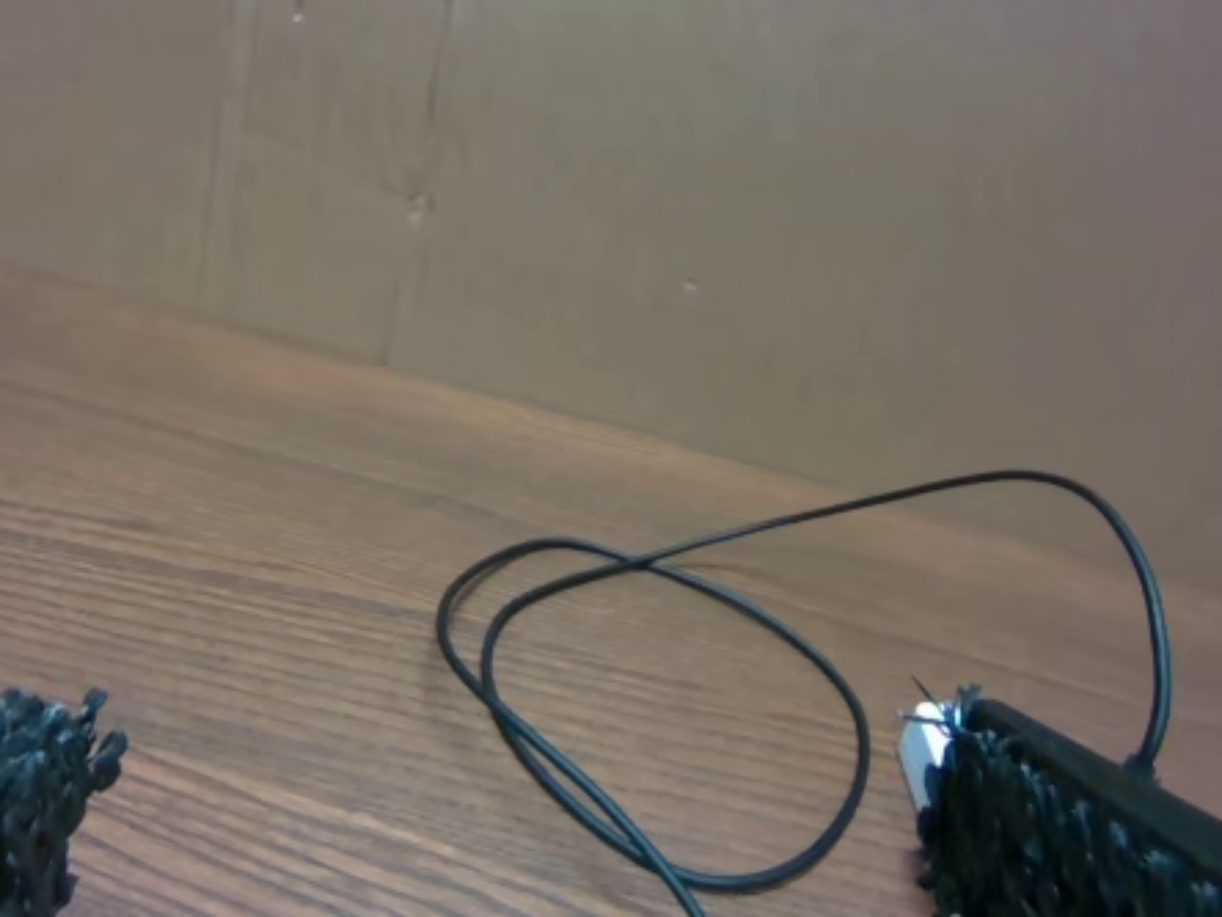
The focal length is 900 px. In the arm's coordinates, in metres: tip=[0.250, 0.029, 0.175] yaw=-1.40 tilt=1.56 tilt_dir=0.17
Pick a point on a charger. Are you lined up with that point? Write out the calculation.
Charger: pixel (637, 565)
Where the gripper would land, going straight down: below the picture
Offset right in the picture ≈ 0.104 m
Offset up in the picture ≈ 0.331 m
Picture right, in the arm's axes = (cos(yaw), sin(yaw)) = (cos(-1.40), sin(-1.40)) = (0.170, -0.985)
Picture up, in the arm's axes = (-sin(yaw), cos(yaw)) = (0.985, 0.170)
Move = offset right × picture right + offset up × picture up = 0.104 × (0.170, -0.985) + 0.331 × (0.985, 0.170) = (0.344, -0.046) m
New position = tip + move = (0.250, 0.029) + (0.344, -0.046) = (0.594, -0.017) m
Length of the move = √(0.344² + (-0.046)²) = 0.347 m
Lined up (within 0.02 m)? 0.347 ≥ 0.02, so no
